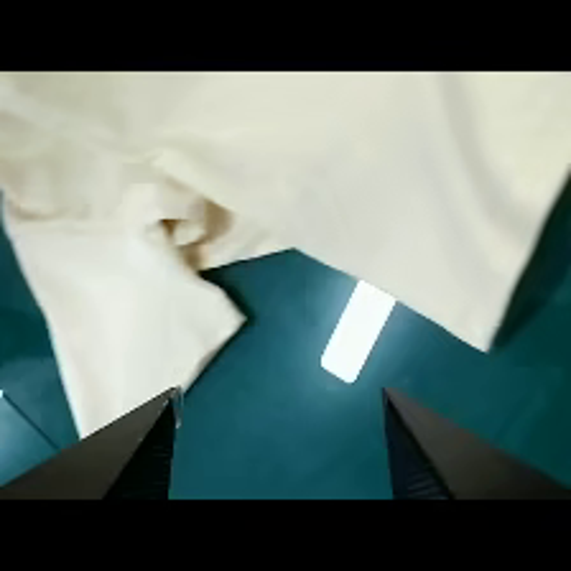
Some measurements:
Operator: Pick the farther one: the point at 274,444 or the point at 477,187. Format: JSON
Robot: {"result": "point at 274,444"}
Operator: From the camera, how far is the point at 133,350 in cm? Format: JSON
Robot: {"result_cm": 39.5}
Operator: What's the distance to the point at 564,388 from the camera position in cm? Format: JSON
Robot: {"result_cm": 26.4}
Operator: From the camera, how far is the point at 52,210 in cm? Format: JSON
Robot: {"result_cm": 41.4}
Operator: Estimate, in the real 3D scene, the distance from the point at 52,210 to the point at 462,462. Answer in cm. Format: JSON
Robot: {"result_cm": 36.5}
Operator: Quick check: how far is the point at 108,442 from the point at 274,444 in cm? Format: JSON
Robot: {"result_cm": 23.1}
